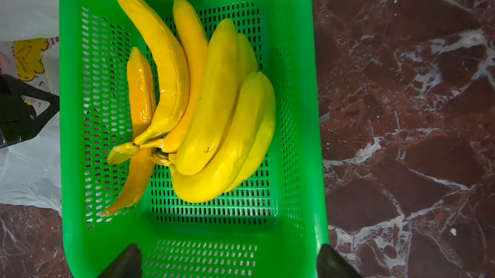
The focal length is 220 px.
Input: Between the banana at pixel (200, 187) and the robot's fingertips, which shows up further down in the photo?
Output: the robot's fingertips
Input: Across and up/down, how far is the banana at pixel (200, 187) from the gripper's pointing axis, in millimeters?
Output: left: 28, down: 55
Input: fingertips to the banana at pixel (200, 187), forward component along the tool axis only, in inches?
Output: 4.1
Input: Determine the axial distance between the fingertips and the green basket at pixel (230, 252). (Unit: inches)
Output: 4.3
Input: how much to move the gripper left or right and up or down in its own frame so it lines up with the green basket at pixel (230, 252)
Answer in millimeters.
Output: right: 3, down: 150
